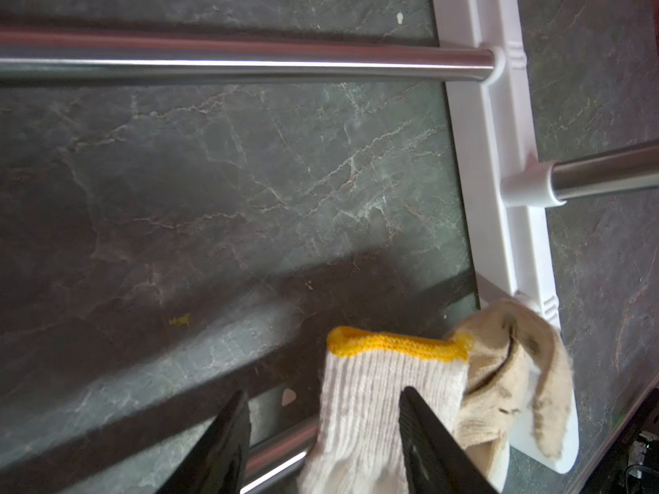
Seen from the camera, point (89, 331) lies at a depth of 11.9 centimeters.
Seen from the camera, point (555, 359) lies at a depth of 10.7 centimeters.
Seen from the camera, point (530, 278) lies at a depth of 19.0 centimeters.
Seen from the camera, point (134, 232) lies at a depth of 12.6 centimeters.
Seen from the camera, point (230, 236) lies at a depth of 14.4 centimeters.
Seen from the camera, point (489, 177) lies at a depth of 19.3 centimeters.
